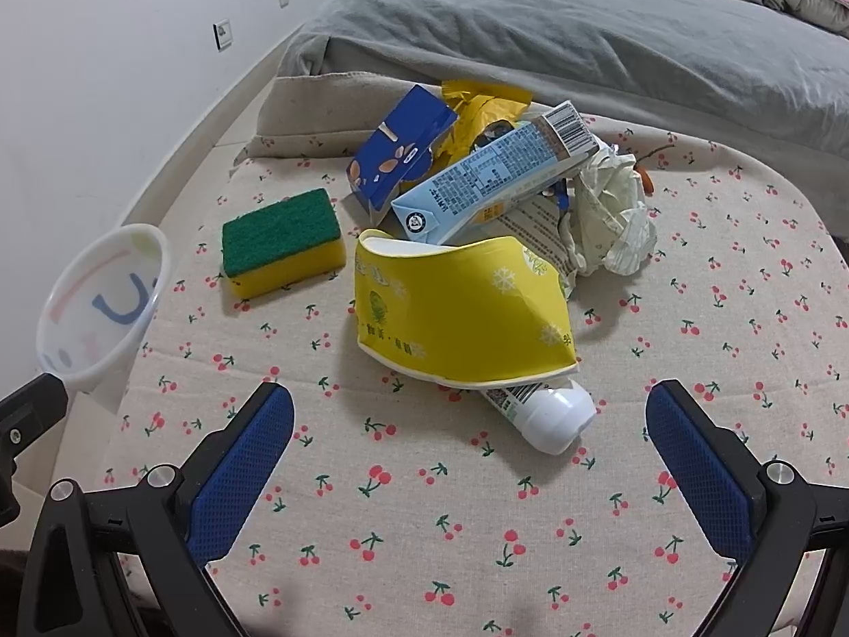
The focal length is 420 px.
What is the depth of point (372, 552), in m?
0.17
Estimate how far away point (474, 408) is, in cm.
21.8
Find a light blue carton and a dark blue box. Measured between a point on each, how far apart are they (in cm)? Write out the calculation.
Light blue carton: pixel (489, 184), depth ≈ 21.7 cm
Dark blue box: pixel (400, 153), depth ≈ 29.5 cm
Gap in the image plane ≈ 7.2 cm
Depth gap = 29.5 - 21.7 = 7.8 cm
Distance = sqrt(gap in the image plane^2 + depth gap^2) = sqrt(7.2^2 + 7.8^2) = 10.6 cm
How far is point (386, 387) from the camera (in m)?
0.23
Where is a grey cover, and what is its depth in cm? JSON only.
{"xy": [641, 35], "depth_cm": 35.8}
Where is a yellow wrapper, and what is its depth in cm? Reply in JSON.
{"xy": [480, 111], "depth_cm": 29.6}
